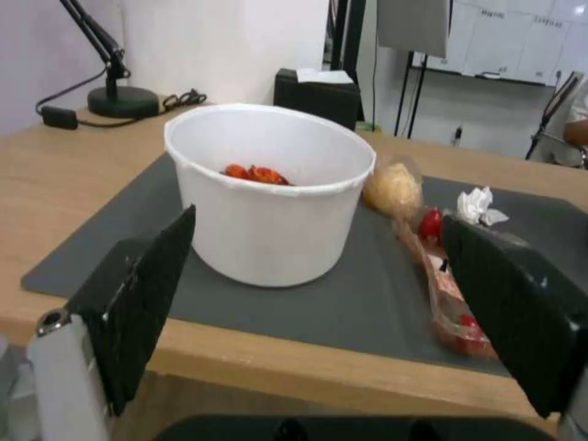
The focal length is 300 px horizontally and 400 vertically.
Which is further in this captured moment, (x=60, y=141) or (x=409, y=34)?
(x=409, y=34)

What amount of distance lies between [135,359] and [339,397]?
0.602 feet

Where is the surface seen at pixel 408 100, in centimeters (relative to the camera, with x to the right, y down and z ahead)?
(107.1, -84.5, 277.1)

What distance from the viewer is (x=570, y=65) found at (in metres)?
2.540

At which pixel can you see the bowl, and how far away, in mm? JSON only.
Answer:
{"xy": [269, 202], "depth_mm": 232}

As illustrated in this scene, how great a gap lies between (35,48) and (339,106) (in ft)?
2.974

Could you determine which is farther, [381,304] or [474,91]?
[474,91]

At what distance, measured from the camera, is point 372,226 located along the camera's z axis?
40.2 centimetres

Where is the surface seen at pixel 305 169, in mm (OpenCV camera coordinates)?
(16, -53, 413)

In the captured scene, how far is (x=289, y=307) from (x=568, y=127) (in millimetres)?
2144

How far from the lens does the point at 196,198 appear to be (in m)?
0.255

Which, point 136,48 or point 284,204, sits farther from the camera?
point 136,48

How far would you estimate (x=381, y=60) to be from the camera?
8.863 ft

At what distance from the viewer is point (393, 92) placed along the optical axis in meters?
2.781

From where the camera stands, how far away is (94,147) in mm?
473

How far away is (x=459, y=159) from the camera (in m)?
0.710

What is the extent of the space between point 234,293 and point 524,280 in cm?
23.3

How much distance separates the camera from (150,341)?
9.1 cm
